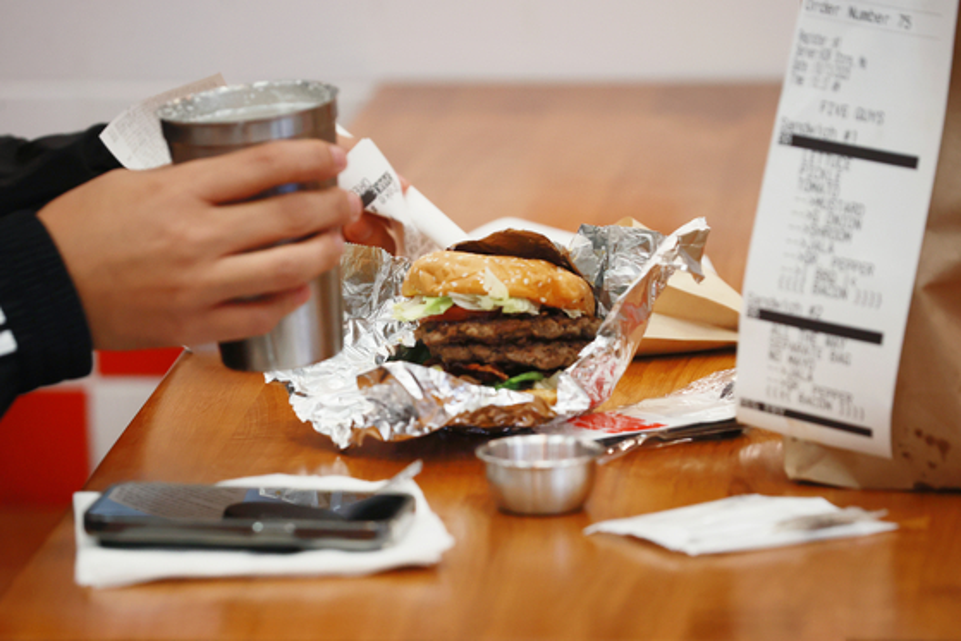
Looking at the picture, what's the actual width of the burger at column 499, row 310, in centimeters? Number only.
11.3
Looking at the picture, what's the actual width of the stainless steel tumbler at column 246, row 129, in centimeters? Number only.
7.3
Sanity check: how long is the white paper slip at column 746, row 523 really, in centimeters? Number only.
13.7
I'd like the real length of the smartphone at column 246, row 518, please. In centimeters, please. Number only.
14.2
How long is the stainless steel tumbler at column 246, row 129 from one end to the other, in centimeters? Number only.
12.8
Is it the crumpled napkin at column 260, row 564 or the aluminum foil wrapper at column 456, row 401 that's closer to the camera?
crumpled napkin
